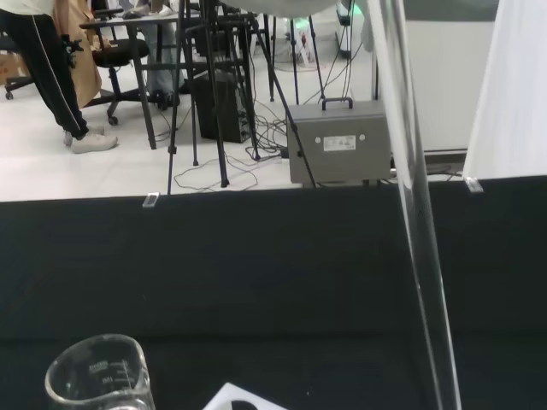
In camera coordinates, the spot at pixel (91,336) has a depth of 21.8 inches.
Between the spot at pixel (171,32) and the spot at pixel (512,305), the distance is 115.8 inches.
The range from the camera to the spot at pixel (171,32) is 122.9 inches.
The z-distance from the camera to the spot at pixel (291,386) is 18.6 inches.
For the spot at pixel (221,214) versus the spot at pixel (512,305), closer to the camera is the spot at pixel (512,305).
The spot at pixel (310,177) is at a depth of 87.9 inches.
